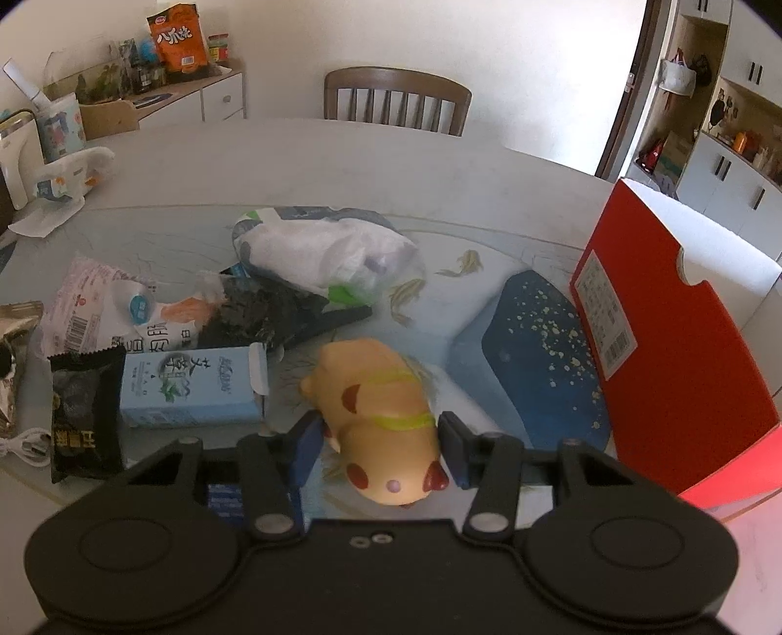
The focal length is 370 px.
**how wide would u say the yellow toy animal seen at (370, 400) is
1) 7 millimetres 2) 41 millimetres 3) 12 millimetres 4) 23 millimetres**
2

